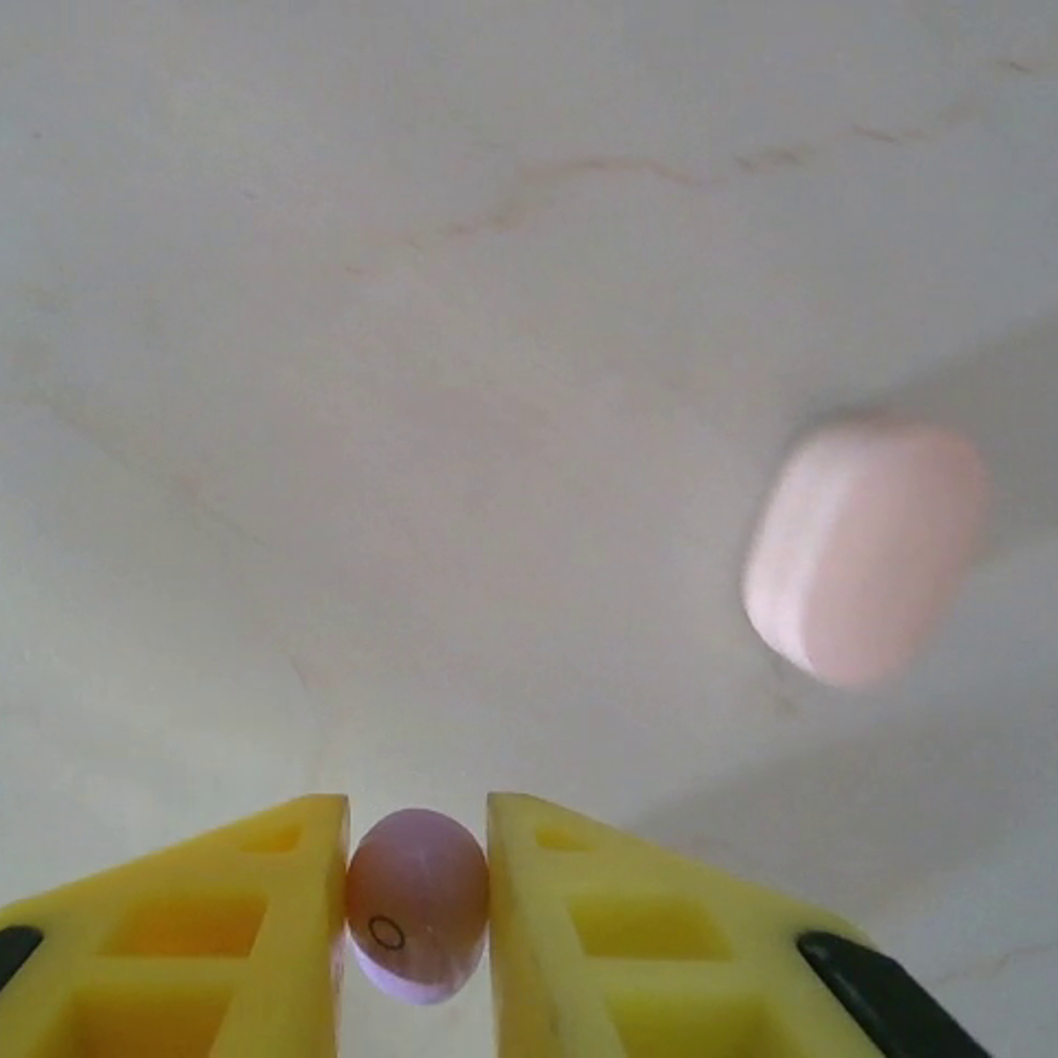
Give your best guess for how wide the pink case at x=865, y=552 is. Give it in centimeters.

The pink case at x=865, y=552: about 4.5 centimeters.

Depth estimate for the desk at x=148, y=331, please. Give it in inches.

Maybe 6.0 inches.

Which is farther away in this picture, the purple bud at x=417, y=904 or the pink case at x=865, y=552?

The pink case is the farther one.

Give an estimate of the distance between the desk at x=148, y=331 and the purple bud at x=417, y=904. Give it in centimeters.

About 10.8 centimeters, straight-line.

